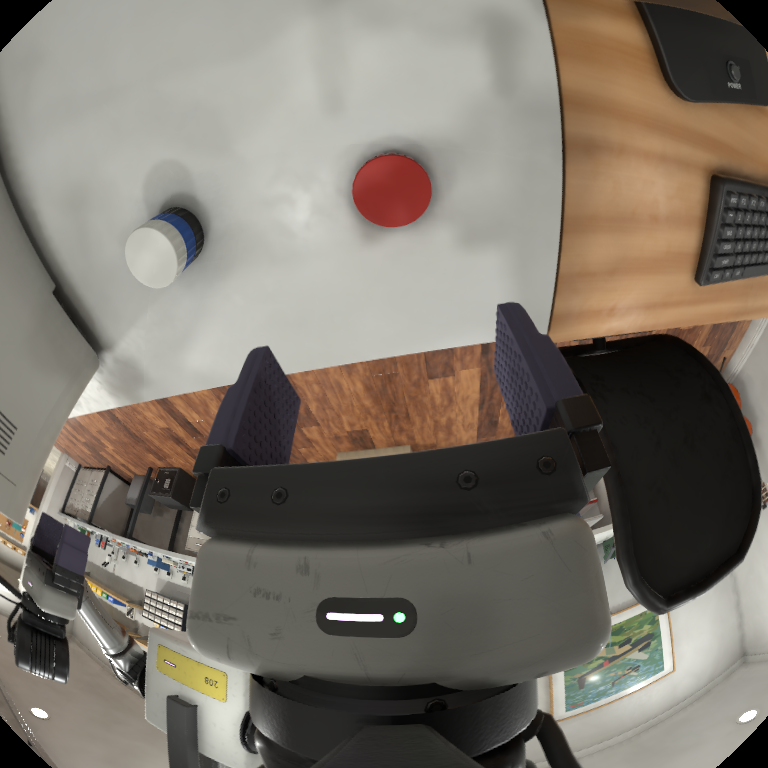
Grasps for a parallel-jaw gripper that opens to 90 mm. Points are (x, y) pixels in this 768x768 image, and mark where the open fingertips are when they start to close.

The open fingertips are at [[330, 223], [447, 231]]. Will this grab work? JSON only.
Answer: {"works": false, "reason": "slips"}

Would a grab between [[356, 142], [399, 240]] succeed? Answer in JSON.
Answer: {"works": true}

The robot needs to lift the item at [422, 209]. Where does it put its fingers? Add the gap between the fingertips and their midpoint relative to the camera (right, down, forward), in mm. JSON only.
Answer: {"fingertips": [[338, 197], [445, 183]], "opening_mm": 76, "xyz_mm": [6, -136, 184]}

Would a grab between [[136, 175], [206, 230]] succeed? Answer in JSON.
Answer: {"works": false, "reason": "slips"}

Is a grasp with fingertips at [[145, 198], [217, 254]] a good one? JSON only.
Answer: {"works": true}

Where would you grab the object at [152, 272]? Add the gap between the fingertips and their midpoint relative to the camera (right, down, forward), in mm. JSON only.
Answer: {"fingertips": [[147, 207], [193, 275]], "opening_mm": 75, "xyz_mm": [-174, -115, 188]}

